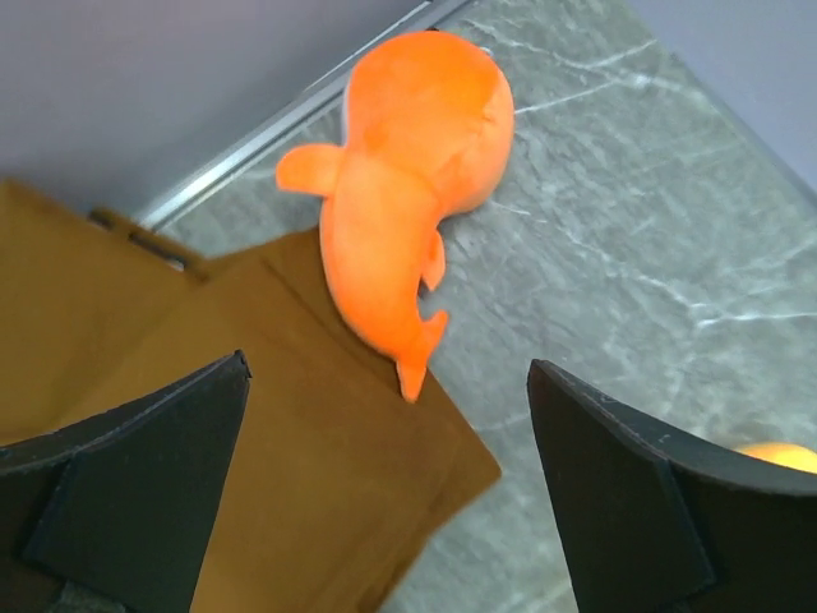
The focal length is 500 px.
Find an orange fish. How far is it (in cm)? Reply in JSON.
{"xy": [421, 158], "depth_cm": 28.7}
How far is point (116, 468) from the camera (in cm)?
8.4
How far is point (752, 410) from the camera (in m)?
0.403
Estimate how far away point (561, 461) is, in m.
0.116
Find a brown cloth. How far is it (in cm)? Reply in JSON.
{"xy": [347, 473], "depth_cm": 27.2}
